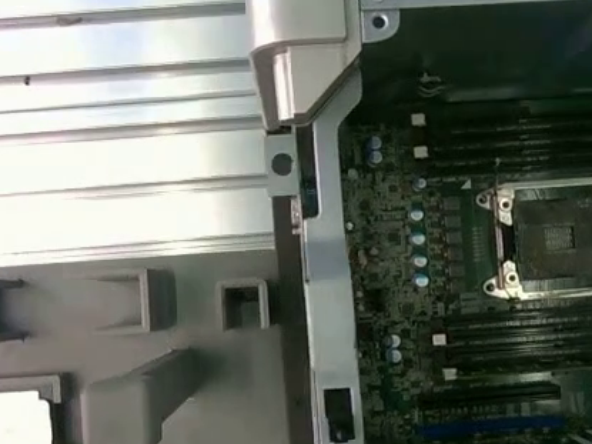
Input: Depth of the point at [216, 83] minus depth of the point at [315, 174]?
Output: The point at [216, 83] sits 16.2 centimeters further back.
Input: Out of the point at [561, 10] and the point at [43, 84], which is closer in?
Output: The closer one is the point at [561, 10].
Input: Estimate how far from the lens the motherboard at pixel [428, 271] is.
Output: I'd estimate 35.6 centimeters.
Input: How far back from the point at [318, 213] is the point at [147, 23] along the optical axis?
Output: Roughly 16.9 centimeters.
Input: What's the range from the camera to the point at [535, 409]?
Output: The depth is 34.6 centimeters.
